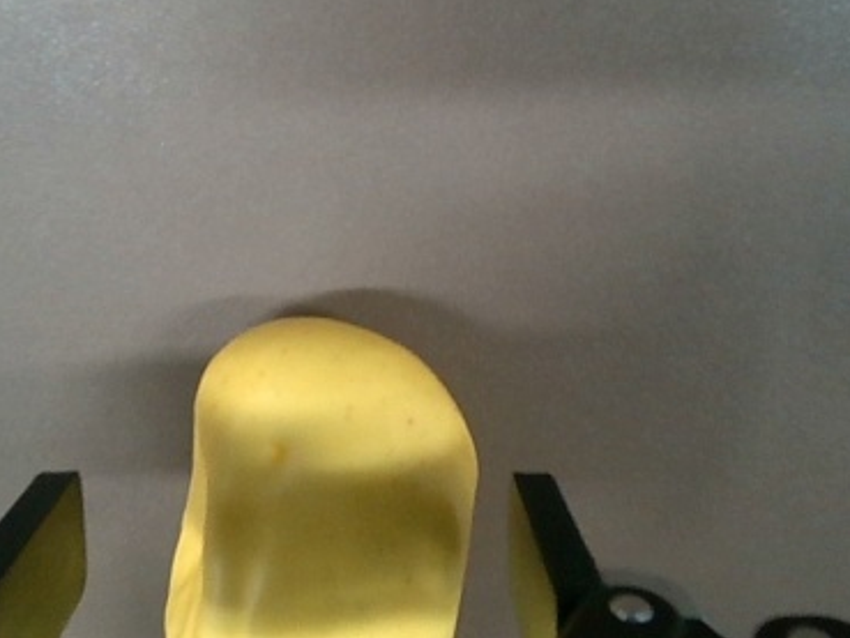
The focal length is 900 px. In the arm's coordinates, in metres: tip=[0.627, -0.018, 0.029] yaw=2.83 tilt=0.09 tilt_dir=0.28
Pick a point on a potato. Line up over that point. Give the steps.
Potato: pixel (321, 544)
Where the gripper would land: (296, 545)
Gap right in the image: about 0.005 m
Gap up in the image: about 0.005 m
Image right, in the arm's axes = (cos(yaw), sin(yaw)) = (cos(2.83), sin(2.83)) = (-0.952, 0.307)
Image up, in the arm's axes = (-sin(yaw), cos(yaw)) = (-0.307, -0.952)
Move = gap right * image right + gap up * image up = 0.005 * (-0.952, 0.307) + 0.005 * (-0.307, -0.952) = (-0.006, -0.003) m
Goal = tip + move = (0.627, -0.018) + (-0.006, -0.003) = (0.621, -0.021) m
Length of the move = sqrt((-0.006)^2 + (-0.003)^2) = 0.007 m
Lined up already (within 0.02 m)? 0.007 < 0.02, so yes
